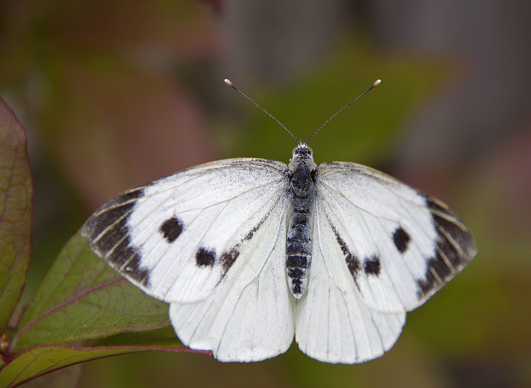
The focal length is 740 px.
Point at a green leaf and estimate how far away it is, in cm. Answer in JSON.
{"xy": [86, 302], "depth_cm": 11.1}
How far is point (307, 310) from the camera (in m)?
0.13
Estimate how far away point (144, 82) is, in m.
0.15
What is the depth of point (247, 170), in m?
0.13
